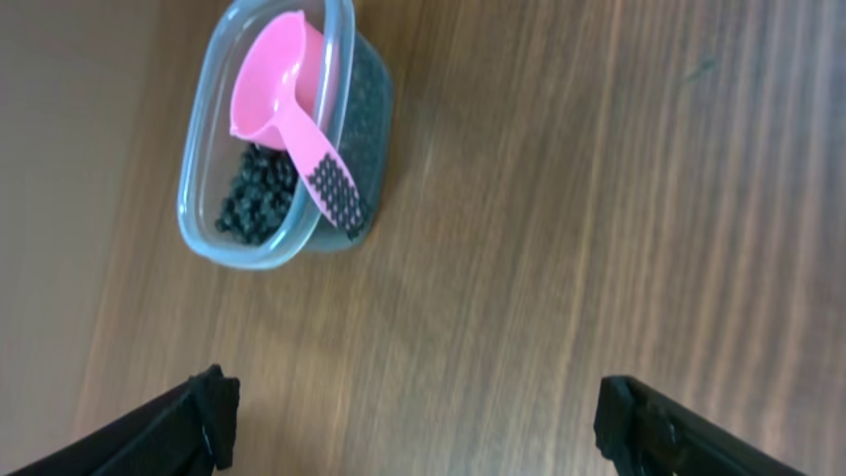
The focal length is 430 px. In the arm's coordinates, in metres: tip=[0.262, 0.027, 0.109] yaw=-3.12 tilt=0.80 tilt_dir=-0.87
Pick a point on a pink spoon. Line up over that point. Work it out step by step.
Pink spoon: at (295, 40)
Where the gripper would land: (564, 351)
Offset right in the picture ≈ -0.118 m
Offset up in the picture ≈ 0.163 m
Picture right, in the arm's axes = (cos(yaw), sin(yaw)) = (cos(-3.12), sin(-3.12)) = (-1.000, -0.022)
Picture up, in the arm's axes = (-sin(yaw), cos(yaw)) = (0.022, -1.000)
Move = offset right * picture right + offset up * picture up = -0.118 * (-1.000, -0.022) + 0.163 * (0.022, -1.000) = (0.122, -0.160) m
Target = tip + move = (0.262, 0.027) + (0.122, -0.160) = (0.384, -0.133) m
Length of the move = sqrt(0.122^2 + (-0.160)^2) = 0.201 m
Already lined up (within 0.02 m)? 0.201 >= 0.02, so no
